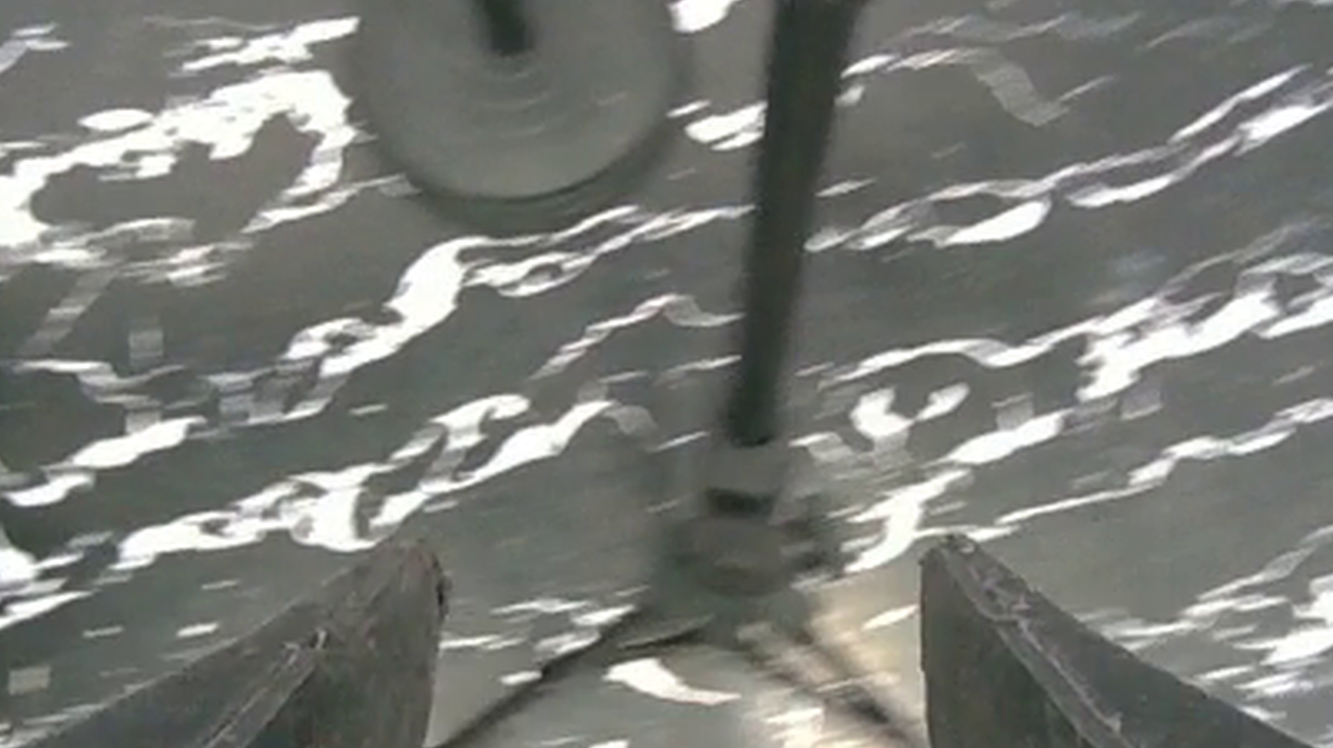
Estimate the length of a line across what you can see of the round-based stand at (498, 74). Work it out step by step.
Real size ≈ 10.8 cm
Edge pixels: (356, 106), (677, 35)
Size in pixels = √((677 - 356)² + (106 - 35)²) = 329 px
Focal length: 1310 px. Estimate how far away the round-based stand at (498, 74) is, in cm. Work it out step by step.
Depth = focal length × real size / size in pixels = 1310 × 10.8 / 329 = 43.0 cm
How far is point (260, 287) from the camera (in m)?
0.430
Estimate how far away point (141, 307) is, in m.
0.430
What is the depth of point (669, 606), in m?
0.403
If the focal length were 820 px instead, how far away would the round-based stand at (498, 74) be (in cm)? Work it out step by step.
Depth = focal length × real size / size in pixels = 820 × 10.8 / 329 = 26.9 cm
